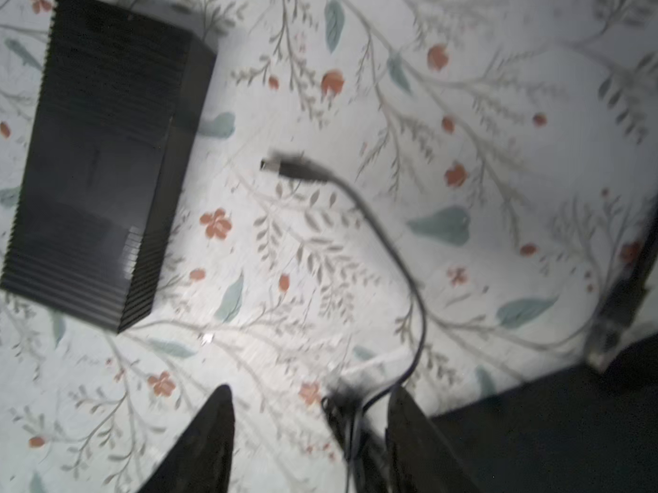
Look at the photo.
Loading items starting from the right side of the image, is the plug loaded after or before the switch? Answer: before
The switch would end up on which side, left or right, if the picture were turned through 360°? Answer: left
